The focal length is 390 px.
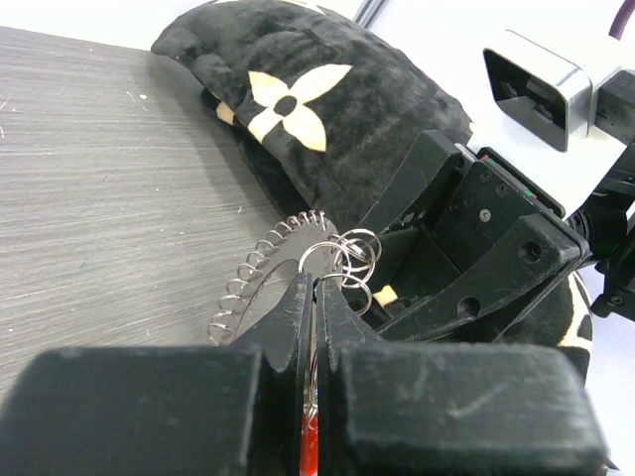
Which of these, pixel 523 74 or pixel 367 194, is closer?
pixel 523 74

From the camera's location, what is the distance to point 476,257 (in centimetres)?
18.5

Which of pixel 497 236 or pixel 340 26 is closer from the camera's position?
pixel 497 236

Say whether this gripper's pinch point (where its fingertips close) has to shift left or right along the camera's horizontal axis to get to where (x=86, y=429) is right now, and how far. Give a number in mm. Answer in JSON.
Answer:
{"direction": "left", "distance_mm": 16}

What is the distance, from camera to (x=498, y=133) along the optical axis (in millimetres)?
182

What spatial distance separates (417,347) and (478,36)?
0.733m

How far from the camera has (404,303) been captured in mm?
231

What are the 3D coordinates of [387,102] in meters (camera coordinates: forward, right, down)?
(0.431, 0.077, -0.152)

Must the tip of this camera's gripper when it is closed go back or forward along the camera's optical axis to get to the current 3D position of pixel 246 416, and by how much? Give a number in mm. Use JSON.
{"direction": "back", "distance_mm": 114}

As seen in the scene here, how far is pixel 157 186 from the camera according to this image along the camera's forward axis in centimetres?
45.9

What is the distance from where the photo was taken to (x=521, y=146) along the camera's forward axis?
0.572ft

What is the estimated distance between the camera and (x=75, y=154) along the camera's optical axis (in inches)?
16.84

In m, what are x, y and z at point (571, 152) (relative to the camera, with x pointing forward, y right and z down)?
(0.161, 0.106, -0.037)

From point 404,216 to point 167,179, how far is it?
1.199ft

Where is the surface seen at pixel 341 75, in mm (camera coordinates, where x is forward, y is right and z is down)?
(440, 27, -186)

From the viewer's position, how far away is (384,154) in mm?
419

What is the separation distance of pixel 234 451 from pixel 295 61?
47.9cm

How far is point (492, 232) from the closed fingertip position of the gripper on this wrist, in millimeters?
88

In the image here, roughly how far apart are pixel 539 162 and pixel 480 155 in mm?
26

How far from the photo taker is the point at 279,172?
0.489 meters

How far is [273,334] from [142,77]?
579mm

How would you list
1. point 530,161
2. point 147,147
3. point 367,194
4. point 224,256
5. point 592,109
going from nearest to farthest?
point 592,109
point 530,161
point 367,194
point 224,256
point 147,147

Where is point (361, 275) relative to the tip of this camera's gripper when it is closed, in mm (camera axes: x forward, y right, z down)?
(46, 24, 1)

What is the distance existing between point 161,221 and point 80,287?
112mm

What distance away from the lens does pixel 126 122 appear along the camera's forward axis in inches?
19.27

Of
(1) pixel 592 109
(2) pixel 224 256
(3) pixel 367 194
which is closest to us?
(1) pixel 592 109

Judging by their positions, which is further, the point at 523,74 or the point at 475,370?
the point at 523,74
